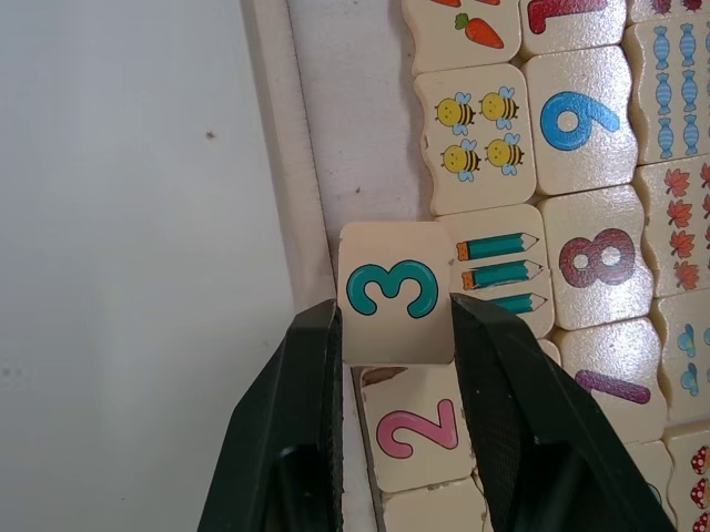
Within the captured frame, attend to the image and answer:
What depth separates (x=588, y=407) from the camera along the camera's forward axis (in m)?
0.064

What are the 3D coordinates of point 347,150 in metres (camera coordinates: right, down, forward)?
(-0.002, -0.029, 0.110)

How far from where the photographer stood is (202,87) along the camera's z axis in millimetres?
107

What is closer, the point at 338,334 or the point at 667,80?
the point at 338,334

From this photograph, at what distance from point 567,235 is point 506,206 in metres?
0.018

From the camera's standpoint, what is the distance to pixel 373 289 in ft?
0.320

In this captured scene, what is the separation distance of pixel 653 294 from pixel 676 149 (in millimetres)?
39

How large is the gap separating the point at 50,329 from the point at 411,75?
110mm

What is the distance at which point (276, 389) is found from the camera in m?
0.067

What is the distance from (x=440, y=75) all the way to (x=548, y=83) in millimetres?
28

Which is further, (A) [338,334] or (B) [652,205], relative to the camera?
(B) [652,205]

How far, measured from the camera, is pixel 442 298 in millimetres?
97

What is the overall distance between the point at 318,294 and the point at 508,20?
0.273 feet

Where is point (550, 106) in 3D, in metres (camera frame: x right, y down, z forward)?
(0.050, -0.040, 0.110)

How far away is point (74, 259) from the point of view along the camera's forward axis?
0.108 meters

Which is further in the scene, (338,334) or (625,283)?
(625,283)

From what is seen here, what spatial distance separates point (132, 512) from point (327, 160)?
0.347 feet

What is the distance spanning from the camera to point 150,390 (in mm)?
112

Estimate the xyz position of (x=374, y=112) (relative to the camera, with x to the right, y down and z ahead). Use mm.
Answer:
(5, -38, 109)

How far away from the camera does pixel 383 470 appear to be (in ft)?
0.378

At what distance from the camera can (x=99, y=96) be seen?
0.346ft
